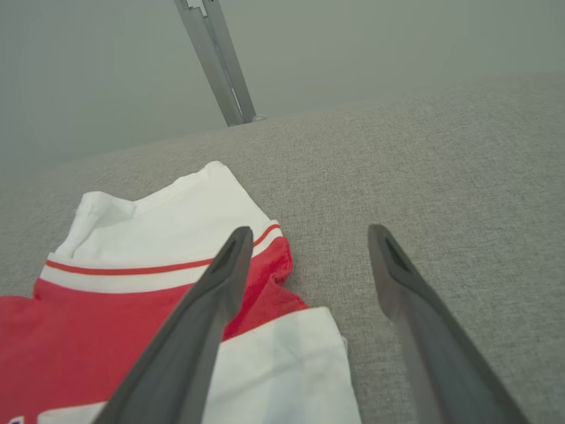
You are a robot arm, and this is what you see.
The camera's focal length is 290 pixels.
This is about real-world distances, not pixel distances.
Compute the norm of the vector from the point at x=491, y=134 to the point at x=368, y=337. -> 0.185 m
Range to the point at x=498, y=64? -> 0.483 m
Is the camera closer to the point at x=149, y=237 than to the point at x=36, y=246? Write 1 for yes and 0 for no. -> 1
How do the point at x=368, y=337 and the point at x=99, y=282 compare, which is closer to the camera? -> the point at x=368, y=337
How far away does the point at x=491, y=134 sit from the point where this was shot? -> 0.209 m
